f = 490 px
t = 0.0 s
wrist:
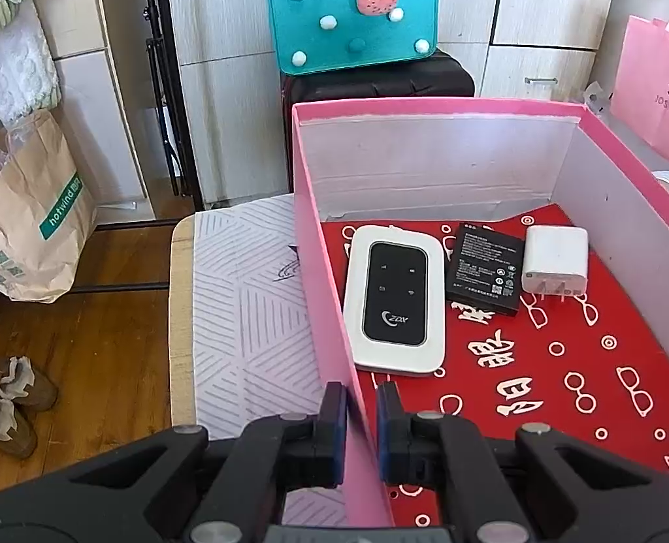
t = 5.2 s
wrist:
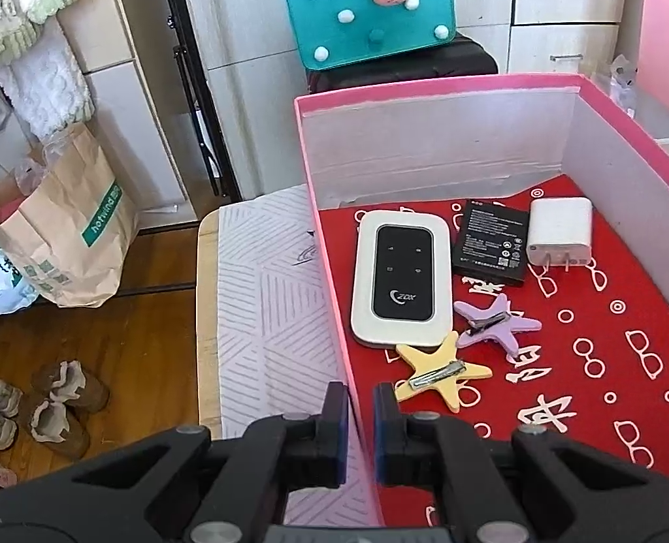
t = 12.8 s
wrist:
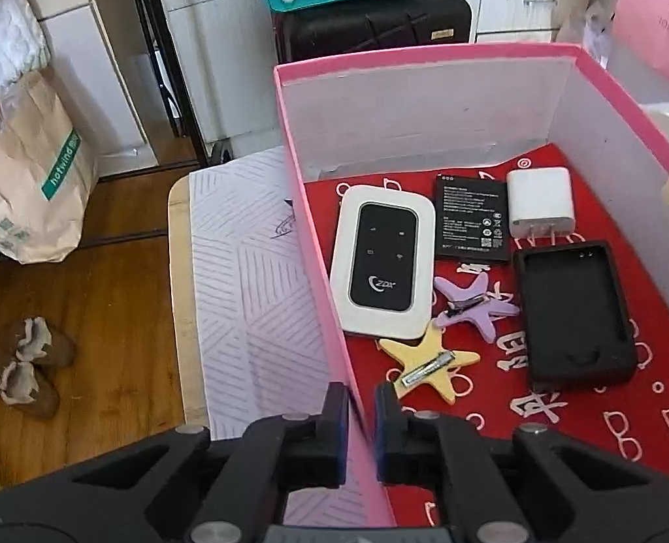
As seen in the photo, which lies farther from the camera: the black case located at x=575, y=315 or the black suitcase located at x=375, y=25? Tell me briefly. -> Farther: the black suitcase
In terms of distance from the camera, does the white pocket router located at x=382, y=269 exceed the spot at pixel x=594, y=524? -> yes
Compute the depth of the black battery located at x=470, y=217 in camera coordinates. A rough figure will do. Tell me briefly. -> 30 cm from the camera.
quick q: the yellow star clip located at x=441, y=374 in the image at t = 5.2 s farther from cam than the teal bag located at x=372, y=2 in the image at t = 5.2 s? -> no
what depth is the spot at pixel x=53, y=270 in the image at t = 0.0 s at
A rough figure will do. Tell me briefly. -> Depth: 90 cm.
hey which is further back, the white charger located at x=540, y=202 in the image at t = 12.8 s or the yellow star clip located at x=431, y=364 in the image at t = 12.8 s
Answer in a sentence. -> The white charger is further away.
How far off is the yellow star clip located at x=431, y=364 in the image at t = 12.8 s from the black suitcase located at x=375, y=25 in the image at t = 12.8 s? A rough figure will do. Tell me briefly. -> Estimated: 70 cm.
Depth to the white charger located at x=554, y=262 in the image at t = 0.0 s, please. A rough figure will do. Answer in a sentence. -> It's roughly 28 cm from the lens.
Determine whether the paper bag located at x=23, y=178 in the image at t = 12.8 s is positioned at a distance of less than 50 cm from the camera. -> no
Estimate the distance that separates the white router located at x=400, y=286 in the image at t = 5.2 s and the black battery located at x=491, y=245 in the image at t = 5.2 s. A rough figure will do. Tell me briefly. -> Straight line: 7 cm.
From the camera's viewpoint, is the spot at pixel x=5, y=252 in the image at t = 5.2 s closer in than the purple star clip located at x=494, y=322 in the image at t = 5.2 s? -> no
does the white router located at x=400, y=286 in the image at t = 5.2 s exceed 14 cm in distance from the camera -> yes
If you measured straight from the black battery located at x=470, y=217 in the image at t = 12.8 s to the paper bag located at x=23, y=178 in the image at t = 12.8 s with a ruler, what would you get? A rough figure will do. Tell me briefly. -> Roughly 87 cm.
